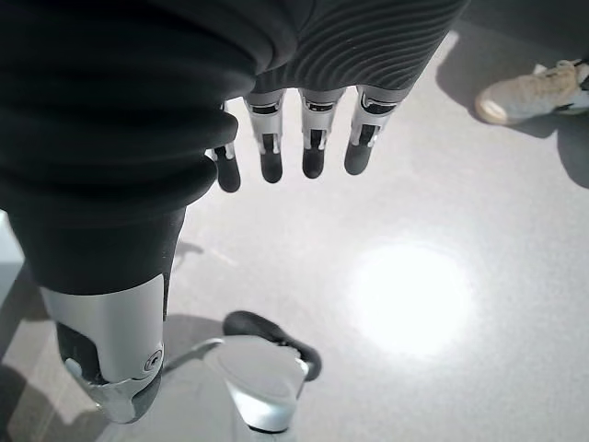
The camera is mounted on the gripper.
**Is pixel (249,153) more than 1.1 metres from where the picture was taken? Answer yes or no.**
no

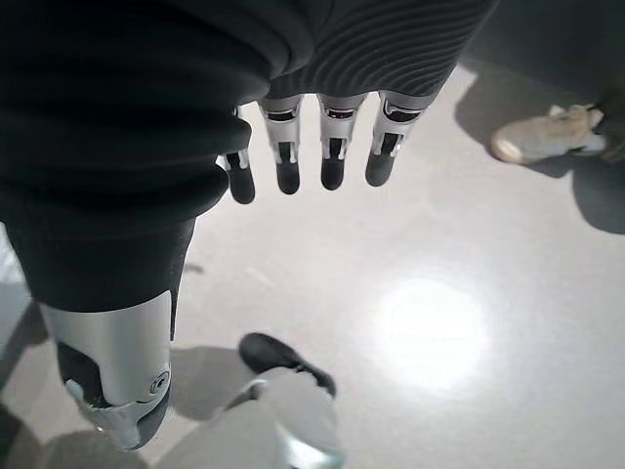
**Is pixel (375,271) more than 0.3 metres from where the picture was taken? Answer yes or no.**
yes

